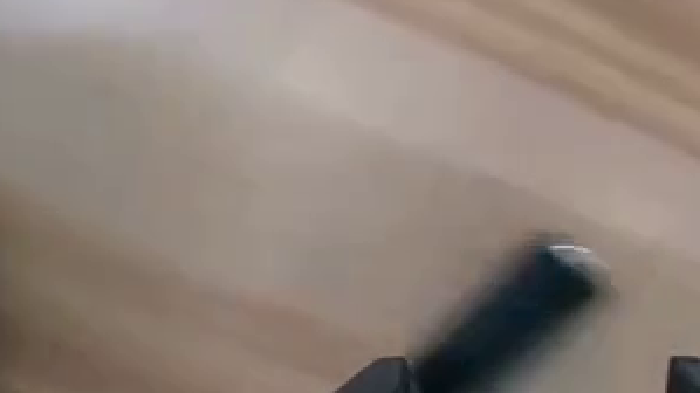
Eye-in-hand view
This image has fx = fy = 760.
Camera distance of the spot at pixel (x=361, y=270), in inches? That's 5.1 inches.
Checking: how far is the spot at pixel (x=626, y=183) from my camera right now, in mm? Estimated at 116 millimeters.
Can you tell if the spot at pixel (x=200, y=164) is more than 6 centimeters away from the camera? Yes
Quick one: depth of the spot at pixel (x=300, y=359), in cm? The depth is 13.6 centimeters.
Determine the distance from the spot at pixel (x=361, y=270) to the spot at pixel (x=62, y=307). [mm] Looks like 58 millimeters.
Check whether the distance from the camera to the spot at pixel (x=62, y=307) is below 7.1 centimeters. No
